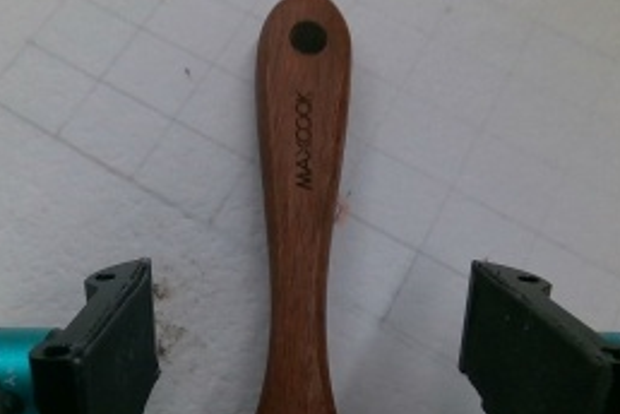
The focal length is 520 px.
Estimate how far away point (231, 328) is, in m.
0.122
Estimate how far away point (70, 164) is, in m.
0.133
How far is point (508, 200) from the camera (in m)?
0.132
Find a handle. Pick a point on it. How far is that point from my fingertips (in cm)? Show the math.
Where the fingertips would meet: at (304, 306), depth ≈ 11.4 cm
Handle: at (303, 51), depth ≈ 11.3 cm
Ahead = object depth - fingertip depth = 11.3 - 11.4 = -0.1 cm
Right of the fingertips ≈ 0.0 cm
Down from the fingertips ≈ -5.5 cm
Distance = √(ahead² + right² + down²) = √((-0.1)² + 0.0² + (-5.5)²) = 5.5 cm
